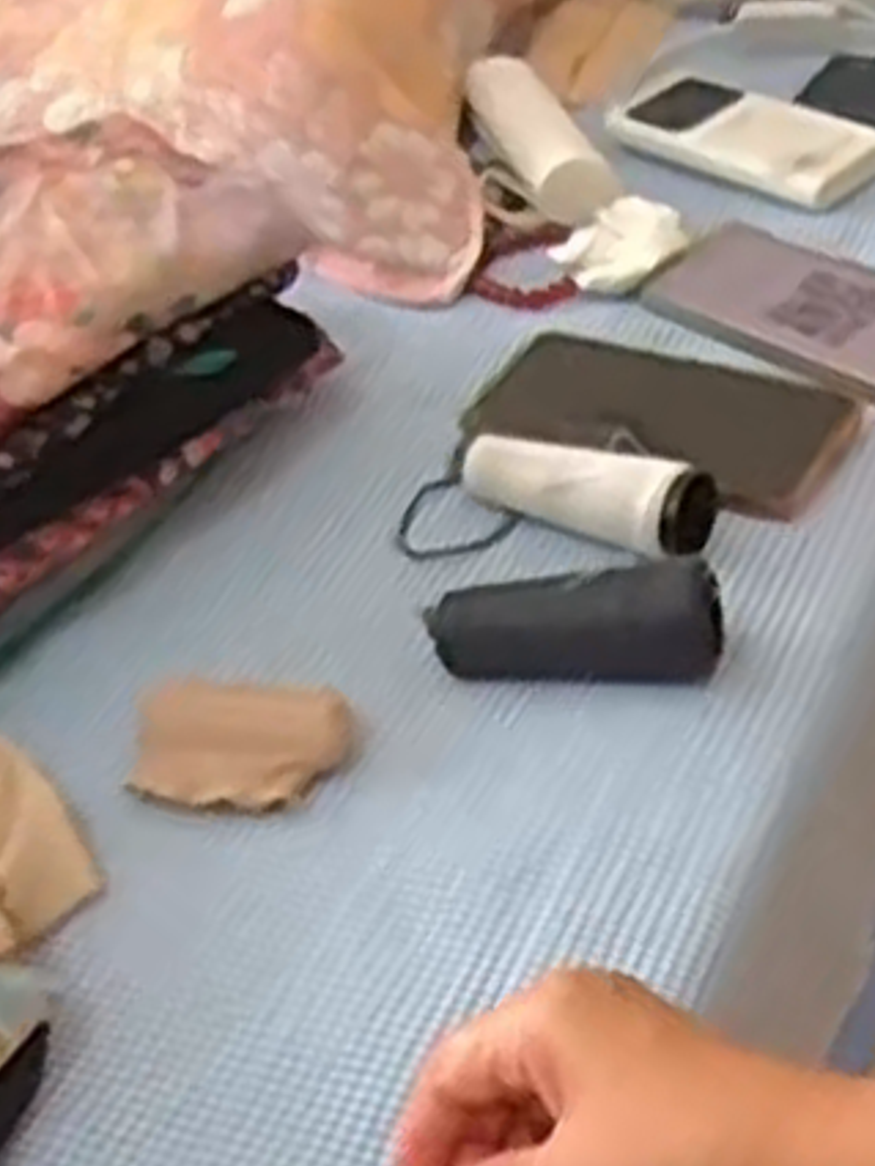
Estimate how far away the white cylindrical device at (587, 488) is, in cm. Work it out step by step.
Edge pixels: (458, 468), (715, 520)
Real span ≈ 10.8 cm
Apparent span = √((715 − 458)² + (520 − 468)²) = 262 px
Focal length ≈ 1830 px
Depth = focal length × real span / apparent span = 1830 × 10.8 / 262 = 75.4 cm
